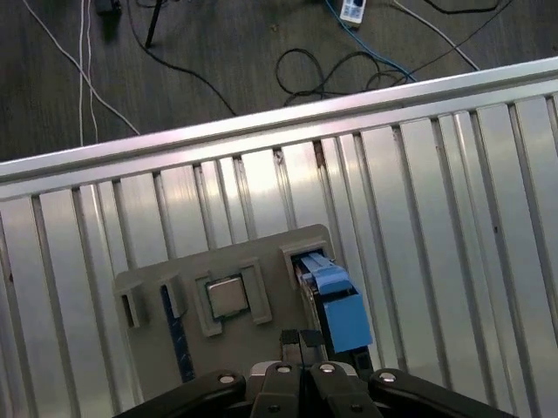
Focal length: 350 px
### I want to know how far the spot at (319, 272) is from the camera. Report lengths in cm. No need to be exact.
20 cm

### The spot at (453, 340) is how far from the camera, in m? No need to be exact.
0.34 m

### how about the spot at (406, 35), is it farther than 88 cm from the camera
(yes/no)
yes

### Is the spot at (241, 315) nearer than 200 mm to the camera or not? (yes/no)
no

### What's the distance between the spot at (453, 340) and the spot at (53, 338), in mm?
389 mm

